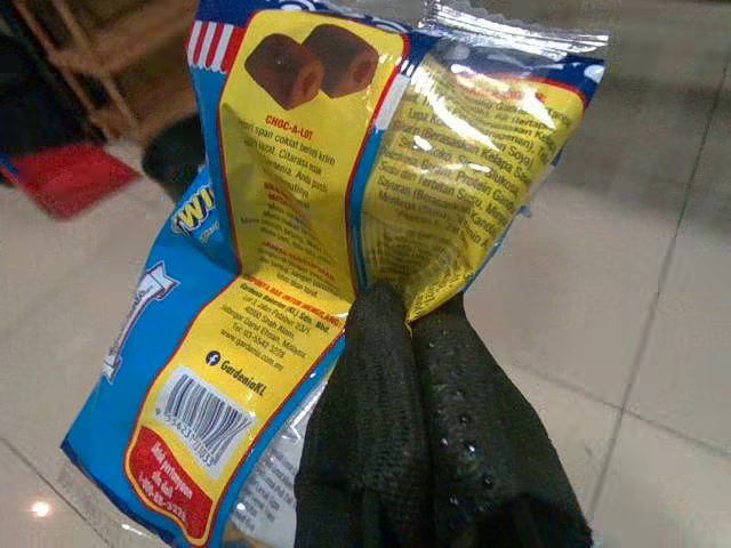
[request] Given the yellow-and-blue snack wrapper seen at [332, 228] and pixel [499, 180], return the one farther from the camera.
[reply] the yellow-and-blue snack wrapper seen at [332, 228]
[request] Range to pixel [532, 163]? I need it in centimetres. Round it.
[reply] roughly 7 cm
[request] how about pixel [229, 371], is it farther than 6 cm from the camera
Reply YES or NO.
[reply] YES
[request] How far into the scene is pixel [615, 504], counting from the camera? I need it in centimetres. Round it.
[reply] roughly 63 cm
